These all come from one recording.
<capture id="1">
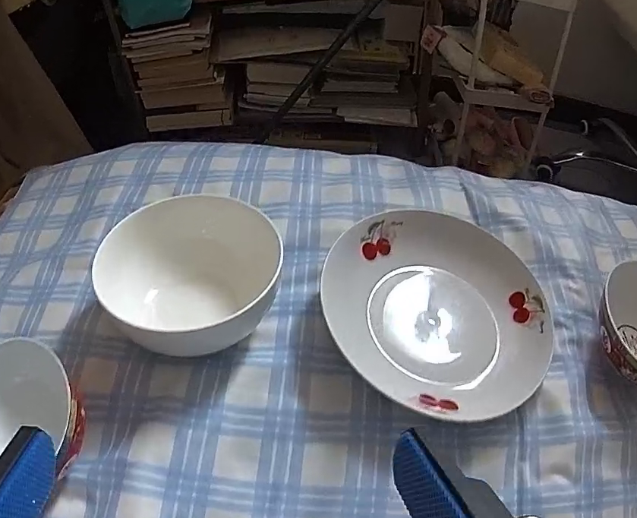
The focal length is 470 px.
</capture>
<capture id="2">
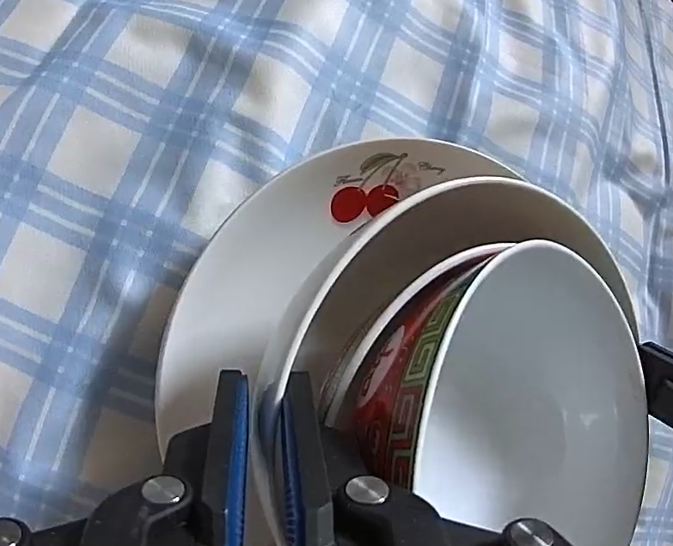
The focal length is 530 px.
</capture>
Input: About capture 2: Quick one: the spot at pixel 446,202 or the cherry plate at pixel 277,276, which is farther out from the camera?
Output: The cherry plate at pixel 277,276, it's more distant.
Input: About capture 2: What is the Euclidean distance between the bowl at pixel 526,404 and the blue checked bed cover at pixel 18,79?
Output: Looks like 22.4 centimetres.
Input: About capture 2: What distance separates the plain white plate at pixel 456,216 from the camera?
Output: Somewhere near 14.9 centimetres.
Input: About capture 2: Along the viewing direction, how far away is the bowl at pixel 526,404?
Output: 15.4 centimetres.
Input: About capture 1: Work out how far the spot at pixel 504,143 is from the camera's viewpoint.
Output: The camera is 105.8 centimetres from the spot at pixel 504,143.
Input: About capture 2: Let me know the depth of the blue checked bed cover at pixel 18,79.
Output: Depth: 17.7 centimetres.
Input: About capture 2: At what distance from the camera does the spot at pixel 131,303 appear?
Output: 17.9 centimetres.
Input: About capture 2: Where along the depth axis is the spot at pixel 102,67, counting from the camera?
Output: 18.9 centimetres.
